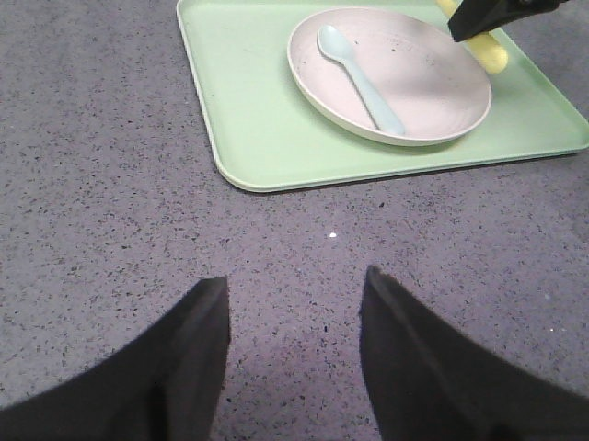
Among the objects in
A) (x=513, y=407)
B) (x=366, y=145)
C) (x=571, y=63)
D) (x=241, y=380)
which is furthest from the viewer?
(x=571, y=63)

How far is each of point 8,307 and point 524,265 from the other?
353 millimetres

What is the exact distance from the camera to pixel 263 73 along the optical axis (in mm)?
431

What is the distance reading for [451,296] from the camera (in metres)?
0.321

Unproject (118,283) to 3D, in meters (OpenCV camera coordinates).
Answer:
(-0.111, 0.052, 0.284)

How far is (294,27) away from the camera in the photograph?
488 millimetres

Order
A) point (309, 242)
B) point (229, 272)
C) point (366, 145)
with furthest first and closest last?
point (366, 145) > point (309, 242) > point (229, 272)

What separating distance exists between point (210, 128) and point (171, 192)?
0.205ft

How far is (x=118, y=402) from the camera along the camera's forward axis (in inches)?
2.56

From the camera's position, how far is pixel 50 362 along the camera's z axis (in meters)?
0.250

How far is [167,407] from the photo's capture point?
74mm

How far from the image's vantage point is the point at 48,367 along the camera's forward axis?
248 mm

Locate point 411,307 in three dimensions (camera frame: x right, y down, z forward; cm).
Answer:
(2.5, 2.3, 9.5)

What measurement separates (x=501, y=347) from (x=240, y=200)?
206 millimetres

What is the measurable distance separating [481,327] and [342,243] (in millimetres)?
110

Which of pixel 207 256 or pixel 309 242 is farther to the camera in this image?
pixel 309 242

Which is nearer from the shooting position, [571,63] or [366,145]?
[366,145]

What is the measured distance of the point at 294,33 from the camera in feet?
1.418

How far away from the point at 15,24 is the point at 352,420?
17.14 inches

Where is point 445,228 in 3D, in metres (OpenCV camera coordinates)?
(0.119, 0.022, 0.358)

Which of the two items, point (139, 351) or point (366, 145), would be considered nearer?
point (139, 351)

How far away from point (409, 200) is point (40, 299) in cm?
27.0

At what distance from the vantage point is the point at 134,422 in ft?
0.214
